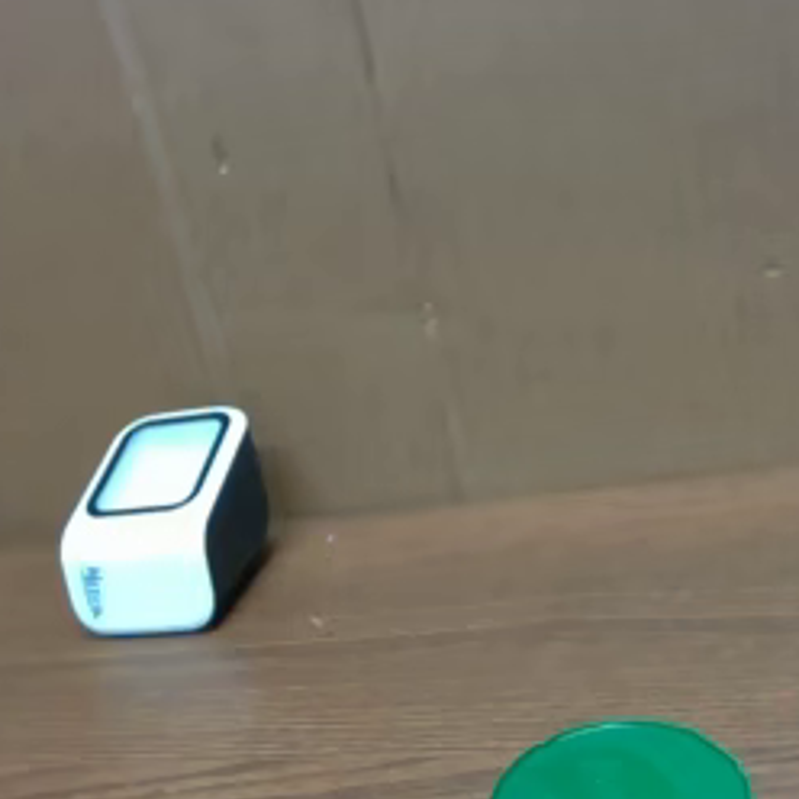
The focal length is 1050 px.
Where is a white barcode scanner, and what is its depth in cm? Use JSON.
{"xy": [165, 536], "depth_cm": 55.4}
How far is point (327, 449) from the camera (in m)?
0.673
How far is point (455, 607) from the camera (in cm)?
53.5
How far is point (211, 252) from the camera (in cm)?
63.1
